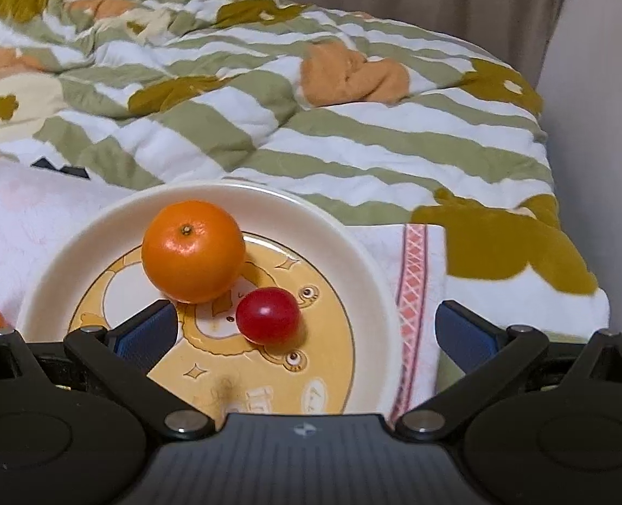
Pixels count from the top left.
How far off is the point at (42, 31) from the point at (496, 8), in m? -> Just about 1.321 metres.
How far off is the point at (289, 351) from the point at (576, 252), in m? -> Just about 0.352 metres.
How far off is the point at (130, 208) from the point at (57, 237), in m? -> Just about 0.076 metres.
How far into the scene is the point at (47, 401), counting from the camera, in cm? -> It's about 5.6 centimetres away.
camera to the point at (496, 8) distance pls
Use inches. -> That's 39.3 inches.
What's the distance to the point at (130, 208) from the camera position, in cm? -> Looks like 23.2 centimetres.
